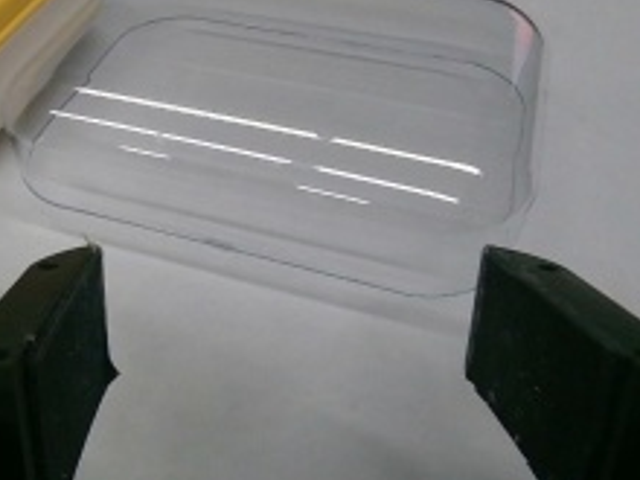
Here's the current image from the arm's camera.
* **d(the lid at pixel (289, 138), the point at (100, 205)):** 6 centimeters
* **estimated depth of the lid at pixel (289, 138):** 18 centimeters
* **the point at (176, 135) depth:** 18 centimeters
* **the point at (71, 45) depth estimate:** 19 centimeters
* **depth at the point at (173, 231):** 15 centimeters
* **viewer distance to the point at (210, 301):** 14 centimeters
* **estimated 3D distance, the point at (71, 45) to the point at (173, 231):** 8 centimeters
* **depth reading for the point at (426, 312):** 14 centimeters
